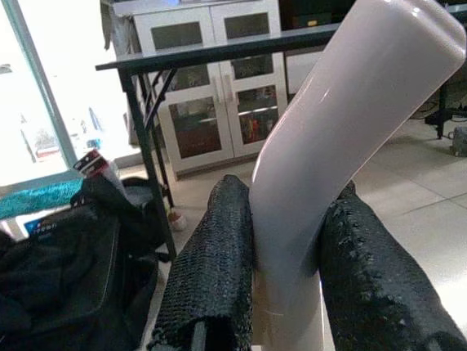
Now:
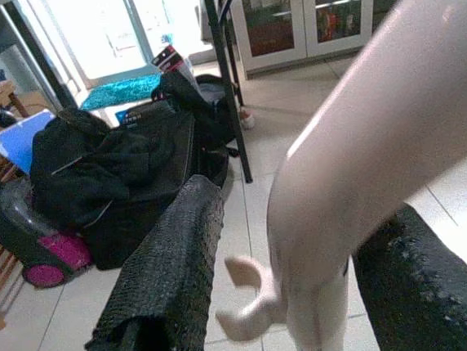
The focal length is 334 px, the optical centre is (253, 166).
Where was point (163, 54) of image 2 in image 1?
[86, 158]
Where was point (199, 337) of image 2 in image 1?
on the gripper
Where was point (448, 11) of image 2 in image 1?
moved
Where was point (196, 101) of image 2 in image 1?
[122, 204]
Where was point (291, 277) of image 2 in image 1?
on the gripper
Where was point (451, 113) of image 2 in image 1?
moved
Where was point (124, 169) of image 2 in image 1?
[28, 291]
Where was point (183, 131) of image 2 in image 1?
[105, 238]
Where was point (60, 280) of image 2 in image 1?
out of view
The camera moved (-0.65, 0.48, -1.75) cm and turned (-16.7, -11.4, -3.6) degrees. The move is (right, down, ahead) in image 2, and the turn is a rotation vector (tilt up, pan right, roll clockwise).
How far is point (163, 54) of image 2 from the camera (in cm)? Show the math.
Match in image 1: (86, 158)
Lens distortion: small
Corrected for the turn = (86, 158) rotated by (16.7, 11.4, 3.6) degrees = (160, 53)
Shift in x = 160 - 163 = -3 px, too small to triangulate
Estimated depth ≈ 119.7 cm
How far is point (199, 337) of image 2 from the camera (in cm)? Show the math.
Match in image 1: it moves with the camera, so can't triangulate
Estimated depth ≈ 6.6 cm
